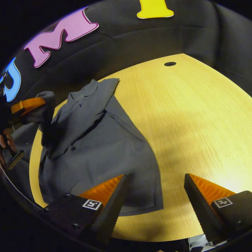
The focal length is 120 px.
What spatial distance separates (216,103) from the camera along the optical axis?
20.1cm

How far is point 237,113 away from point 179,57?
0.47 metres

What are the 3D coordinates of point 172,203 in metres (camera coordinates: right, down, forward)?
(0.068, 0.153, 0.137)

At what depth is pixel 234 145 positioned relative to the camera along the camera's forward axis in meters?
0.13

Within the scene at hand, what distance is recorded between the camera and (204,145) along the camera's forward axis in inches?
6.62

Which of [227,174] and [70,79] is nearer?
[227,174]

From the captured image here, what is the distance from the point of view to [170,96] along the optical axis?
0.28 meters

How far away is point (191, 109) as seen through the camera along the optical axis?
0.23 metres

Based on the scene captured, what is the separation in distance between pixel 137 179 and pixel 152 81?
13.90 inches

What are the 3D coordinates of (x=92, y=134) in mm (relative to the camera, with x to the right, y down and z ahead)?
(-100, 27, 321)

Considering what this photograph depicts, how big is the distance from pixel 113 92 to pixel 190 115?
310 mm

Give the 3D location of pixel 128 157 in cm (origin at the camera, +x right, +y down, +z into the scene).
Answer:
(0.3, 7.2, 22.3)

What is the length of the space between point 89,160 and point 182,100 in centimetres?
29.4

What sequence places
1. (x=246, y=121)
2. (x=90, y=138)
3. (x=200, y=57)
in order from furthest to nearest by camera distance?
(x=200, y=57) → (x=90, y=138) → (x=246, y=121)

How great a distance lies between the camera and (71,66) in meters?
0.44

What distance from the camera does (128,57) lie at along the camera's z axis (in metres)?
0.48

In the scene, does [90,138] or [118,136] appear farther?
[90,138]

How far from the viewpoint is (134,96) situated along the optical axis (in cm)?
35.1

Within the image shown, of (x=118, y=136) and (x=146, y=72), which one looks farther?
(x=146, y=72)

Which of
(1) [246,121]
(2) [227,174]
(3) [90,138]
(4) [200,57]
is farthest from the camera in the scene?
(4) [200,57]

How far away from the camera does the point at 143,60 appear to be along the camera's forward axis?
507 mm

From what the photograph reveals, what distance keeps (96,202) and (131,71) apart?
22.12 inches

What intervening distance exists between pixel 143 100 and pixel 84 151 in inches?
9.38
